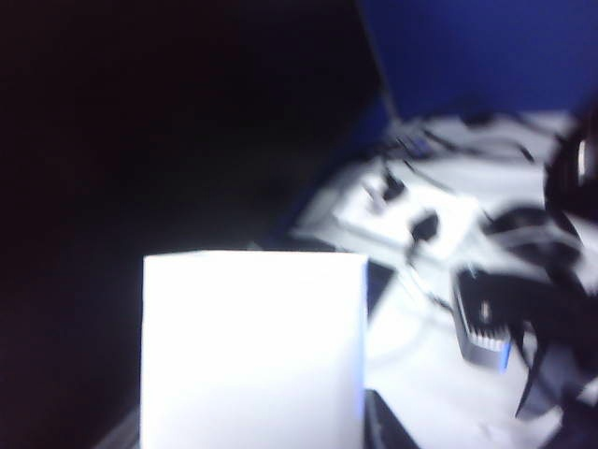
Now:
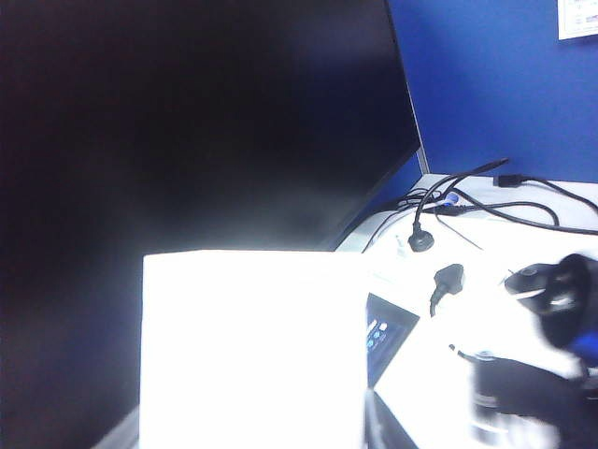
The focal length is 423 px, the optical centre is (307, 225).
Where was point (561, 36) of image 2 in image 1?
out of view
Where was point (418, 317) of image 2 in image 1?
[393, 270]
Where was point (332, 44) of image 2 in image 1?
out of view
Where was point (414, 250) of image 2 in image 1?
[386, 199]
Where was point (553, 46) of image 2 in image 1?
out of view
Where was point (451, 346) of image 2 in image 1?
[431, 296]
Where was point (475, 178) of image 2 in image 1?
[443, 119]
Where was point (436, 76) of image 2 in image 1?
[396, 10]
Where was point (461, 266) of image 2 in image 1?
[435, 212]
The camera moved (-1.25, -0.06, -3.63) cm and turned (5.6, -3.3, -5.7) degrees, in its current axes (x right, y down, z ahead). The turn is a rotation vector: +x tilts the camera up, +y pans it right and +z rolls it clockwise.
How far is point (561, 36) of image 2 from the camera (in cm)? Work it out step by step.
Match in image 1: out of view, so can't triangulate
Depth by eye ≈ 60.6 cm
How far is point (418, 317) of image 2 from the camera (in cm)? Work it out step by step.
Match in image 1: (393, 270)
Lens distortion: small
With the camera's turn undone = (393, 270) rotated by (-5.6, 3.3, 5.7) degrees = (413, 323)
Parallax in y = 323 - 317 = 6 px, too small to triangulate
Depth by eye ≈ 53.5 cm
